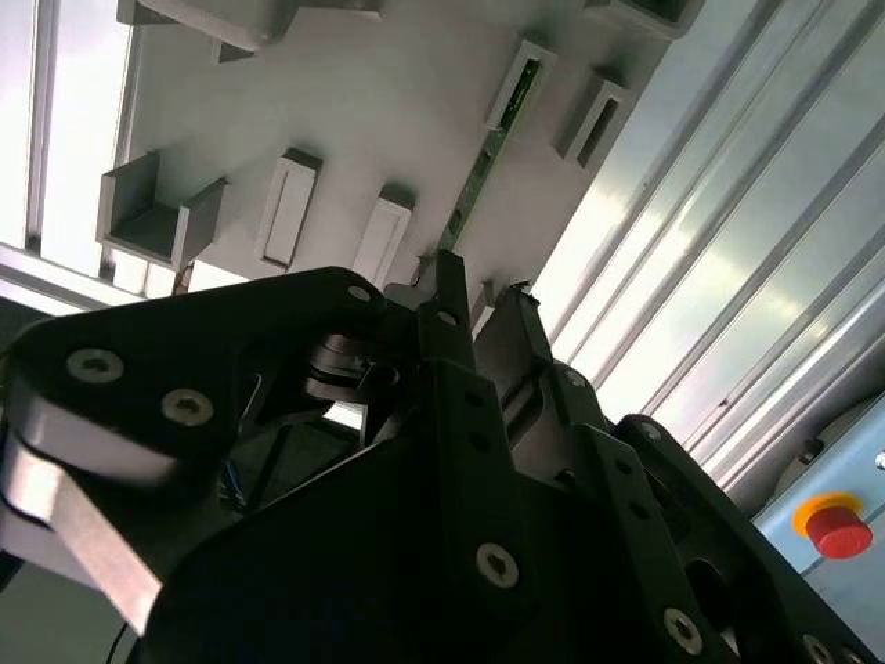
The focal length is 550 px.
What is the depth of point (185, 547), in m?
0.064
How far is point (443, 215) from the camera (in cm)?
26.6
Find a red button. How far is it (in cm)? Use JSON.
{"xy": [840, 536], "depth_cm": 29.4}
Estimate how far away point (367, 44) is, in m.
0.230
